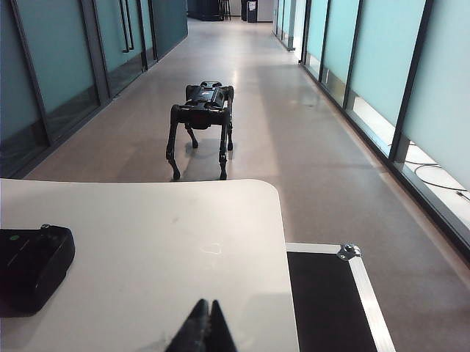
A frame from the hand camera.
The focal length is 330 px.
Input: Tell me the gap between the fingertips and the remote control at pixel 32,265. Use cm. Answer in a sentence.
Output: Measured at the fingertips, my distance to the remote control at pixel 32,265 is 35 cm.
